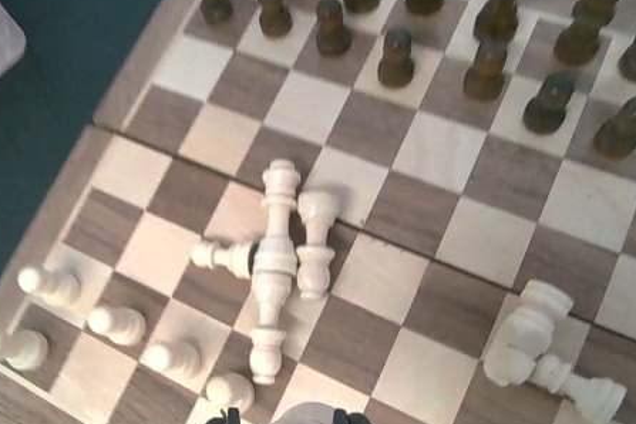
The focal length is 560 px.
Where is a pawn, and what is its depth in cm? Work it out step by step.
Pixel: (545, 113)
Edges: (536, 131), (565, 73)
Apparent size = √((565 − 536)² + (131 − 73)²) = 65 px
Real size ≈ 2.6 cm
Distance from the camera = focal length × real size ÷ apparent size = 560 × 2.6 ÷ 65 = 22.4 cm
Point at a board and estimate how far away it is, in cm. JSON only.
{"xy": [437, 174], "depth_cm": 22.8}
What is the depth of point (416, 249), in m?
0.221
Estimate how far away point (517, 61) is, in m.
0.235
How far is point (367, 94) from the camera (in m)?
0.244
